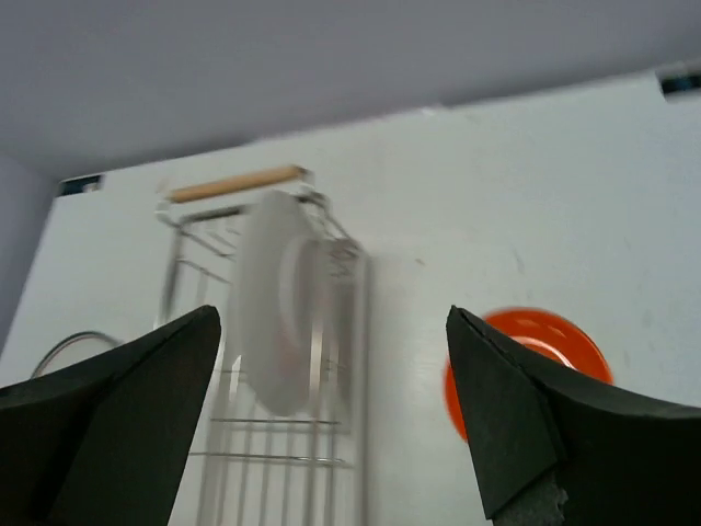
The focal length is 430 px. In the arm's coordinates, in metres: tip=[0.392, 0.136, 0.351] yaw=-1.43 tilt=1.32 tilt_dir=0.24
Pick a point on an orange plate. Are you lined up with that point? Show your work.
Orange plate: pixel (546, 333)
Where the gripper would land if lowered straight down: (461, 410)
Offset right in the picture ~ 0.089 m
Offset up in the picture ~ 0.066 m
Picture right, in the arm's axes = (cos(yaw), sin(yaw)) = (cos(-1.43), sin(-1.43)) = (0.140, -0.990)
Picture up, in the arm's axes = (-sin(yaw), cos(yaw)) = (0.990, 0.140)
Move = offset right * picture right + offset up * picture up = 0.089 * (0.140, -0.990) + 0.066 * (0.990, 0.140) = (0.078, -0.079) m
Target = tip + move = (0.392, 0.136) + (0.078, -0.079) = (0.470, 0.057) m
Length of the move = sqrt(0.078**2 + (-0.079)**2) = 0.111 m
Lined up (within 0.02 m)? 0.111 >= 0.02, so no
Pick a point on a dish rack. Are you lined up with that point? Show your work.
Dish rack: pixel (274, 470)
Where the gripper would land if lowered straight down: (461, 410)
Offset right in the picture ~ -0.209 m
Offset up in the picture ~ -0.058 m
Picture right, in the arm's axes = (cos(yaw), sin(yaw)) = (cos(-1.43), sin(-1.43)) = (0.140, -0.990)
Picture up, in the arm's axes = (-sin(yaw), cos(yaw)) = (0.990, 0.140)
Move = offset right * picture right + offset up * picture up = -0.209 * (0.140, -0.990) + (-0.058) * (0.990, 0.140) = (-0.087, 0.199) m
Target = tip + move = (0.392, 0.136) + (-0.087, 0.199) = (0.305, 0.335) m
Length of the move = sqrt((-0.087)**2 + 0.199**2) = 0.217 m
Lined up (within 0.02 m)? 0.217 >= 0.02, so no
